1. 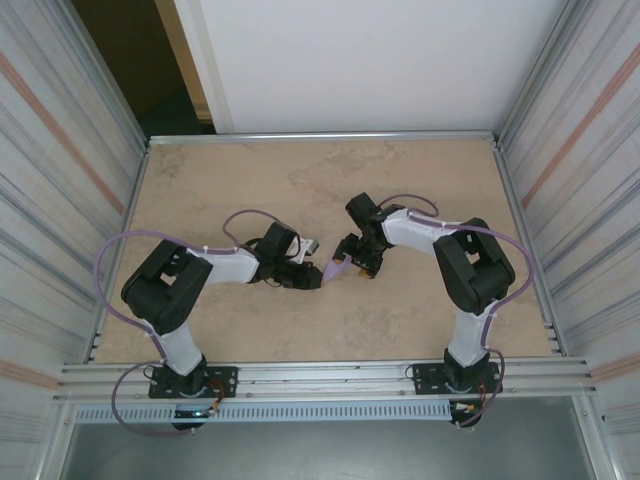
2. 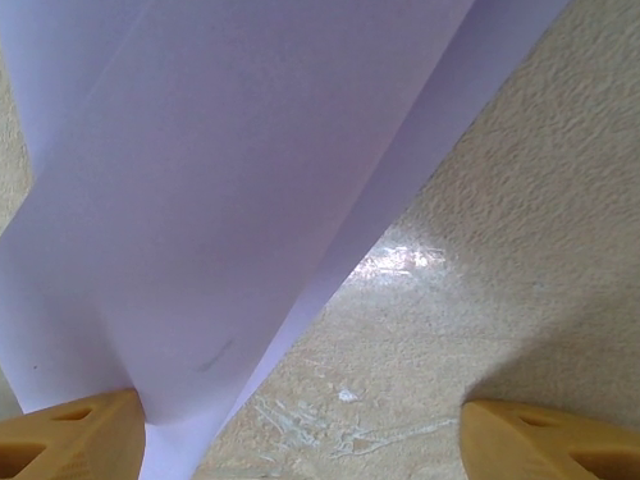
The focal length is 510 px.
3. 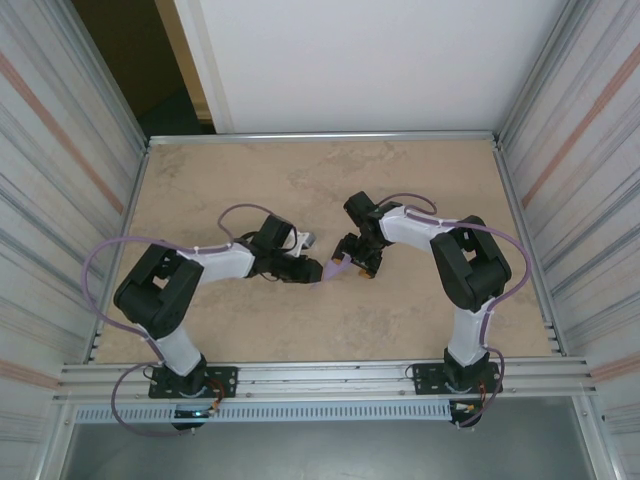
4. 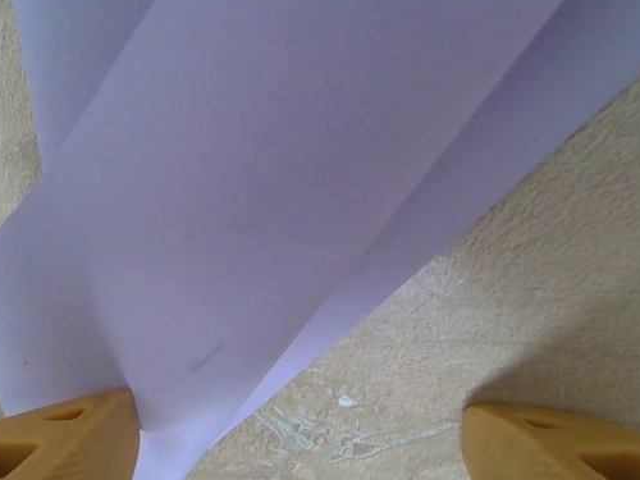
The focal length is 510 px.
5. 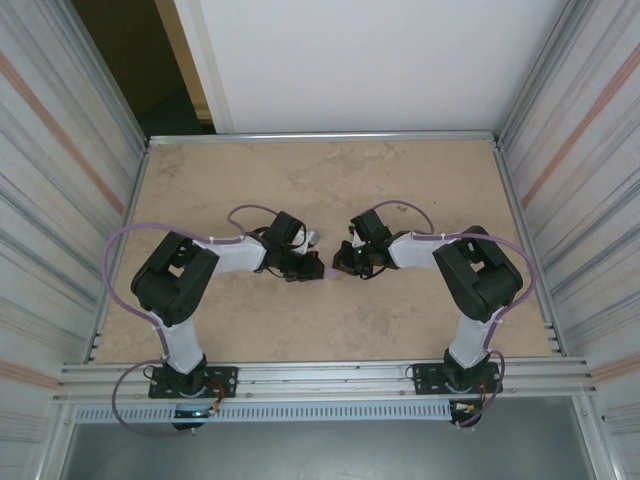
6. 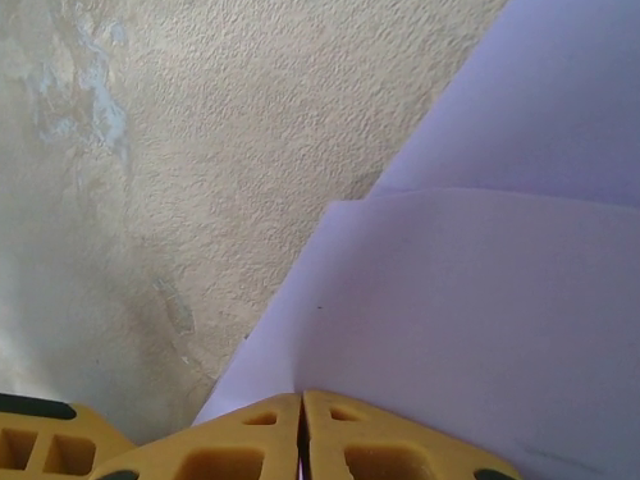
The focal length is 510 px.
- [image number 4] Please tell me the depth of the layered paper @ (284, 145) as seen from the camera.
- 64 mm
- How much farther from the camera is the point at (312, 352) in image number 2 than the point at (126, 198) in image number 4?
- 21 mm
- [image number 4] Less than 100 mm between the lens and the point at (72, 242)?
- Yes
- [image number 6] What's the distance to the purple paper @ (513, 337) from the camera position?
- 65 mm
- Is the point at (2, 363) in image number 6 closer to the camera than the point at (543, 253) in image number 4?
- No
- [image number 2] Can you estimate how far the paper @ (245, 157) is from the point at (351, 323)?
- 35 mm
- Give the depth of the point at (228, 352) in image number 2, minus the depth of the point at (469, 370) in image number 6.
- 21 mm
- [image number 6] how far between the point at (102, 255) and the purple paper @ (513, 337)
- 99 mm
